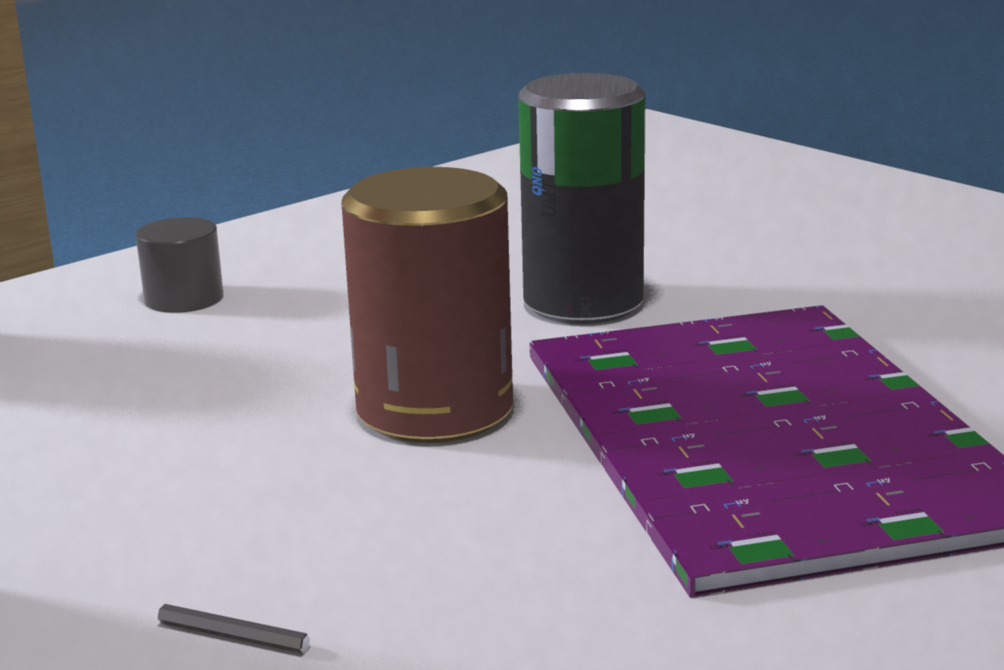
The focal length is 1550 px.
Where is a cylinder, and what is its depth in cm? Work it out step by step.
Position in the image: (180, 264)
Opposite edges: (174, 218), (184, 312)
Size in pixels = √((184 − 174)² + (312 − 218)²) = 95 px
Actual size ≈ 5.5 cm
Distance = focal length × actual size ÷ size in pixels = 1550 × 5.5 ÷ 95 = 89.7 cm
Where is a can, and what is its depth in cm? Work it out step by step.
Position in the image: (429, 302)
Opposite edges: (423, 167), (434, 442)
Size in pixels = √((434 − 423)² + (442 − 167)²) = 275 px
Actual size ≈ 12.6 cm
Distance = focal length × actual size ÷ size in pixels = 1550 × 12.6 ÷ 275 = 71.0 cm
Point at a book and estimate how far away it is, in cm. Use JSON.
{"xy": [775, 448], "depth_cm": 66.5}
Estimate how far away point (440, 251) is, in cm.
66.1
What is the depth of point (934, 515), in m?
0.608
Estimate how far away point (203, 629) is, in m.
0.560
